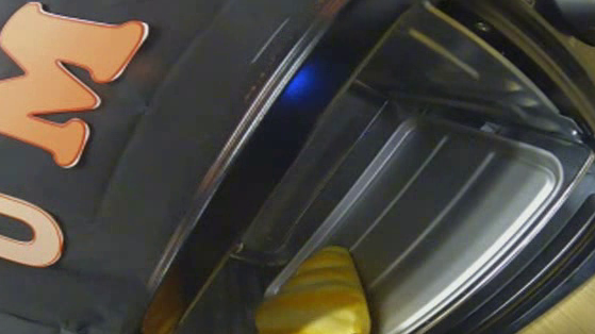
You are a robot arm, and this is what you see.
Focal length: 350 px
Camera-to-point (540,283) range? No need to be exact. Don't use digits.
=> one hundred twenty-five millimetres
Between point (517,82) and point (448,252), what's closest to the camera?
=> point (517,82)
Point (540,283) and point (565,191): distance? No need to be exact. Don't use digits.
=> fifty-five millimetres
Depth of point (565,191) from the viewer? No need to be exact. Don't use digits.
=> one hundred four millimetres
